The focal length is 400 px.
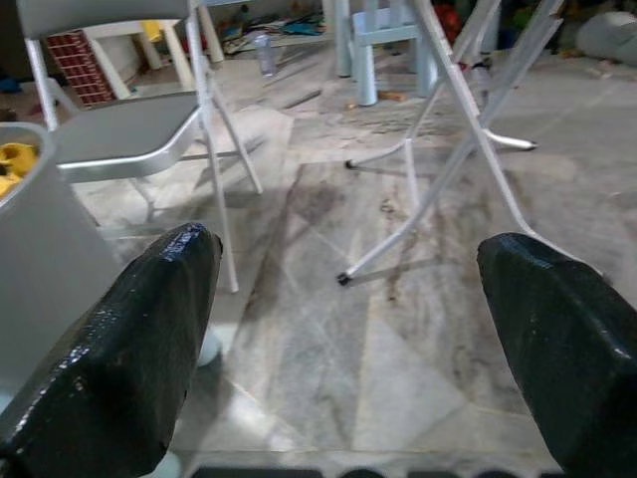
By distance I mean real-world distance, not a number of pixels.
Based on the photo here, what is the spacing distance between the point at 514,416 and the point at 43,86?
4.246ft

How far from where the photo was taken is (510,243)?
0.298ft

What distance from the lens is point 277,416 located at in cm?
82.8

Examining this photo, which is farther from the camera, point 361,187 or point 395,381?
point 361,187

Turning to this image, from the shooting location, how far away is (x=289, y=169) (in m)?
1.442

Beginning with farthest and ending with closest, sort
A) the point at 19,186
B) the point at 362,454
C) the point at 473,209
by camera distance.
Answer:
the point at 473,209 → the point at 362,454 → the point at 19,186

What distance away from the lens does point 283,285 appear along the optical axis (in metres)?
1.064

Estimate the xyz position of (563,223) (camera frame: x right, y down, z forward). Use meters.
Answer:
(0.649, -0.032, 1.064)

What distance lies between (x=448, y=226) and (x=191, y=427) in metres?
0.808

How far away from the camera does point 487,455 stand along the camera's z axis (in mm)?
716

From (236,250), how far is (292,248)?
170 millimetres

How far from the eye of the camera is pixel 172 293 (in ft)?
0.237

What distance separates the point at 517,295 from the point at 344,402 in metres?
0.811

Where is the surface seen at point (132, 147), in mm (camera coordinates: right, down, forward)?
(-378, -178, 816)

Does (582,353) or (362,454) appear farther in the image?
(362,454)

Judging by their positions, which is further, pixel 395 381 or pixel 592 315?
pixel 395 381

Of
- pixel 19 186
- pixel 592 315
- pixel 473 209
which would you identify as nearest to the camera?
pixel 592 315

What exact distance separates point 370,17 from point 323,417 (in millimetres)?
1346

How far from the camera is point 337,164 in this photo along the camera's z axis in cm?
141.9

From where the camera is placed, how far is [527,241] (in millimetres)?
89

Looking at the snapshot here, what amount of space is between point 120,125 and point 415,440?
2.967ft

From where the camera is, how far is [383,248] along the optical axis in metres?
0.990

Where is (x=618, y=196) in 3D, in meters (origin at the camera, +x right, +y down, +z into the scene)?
(0.826, -0.108, 1.106)
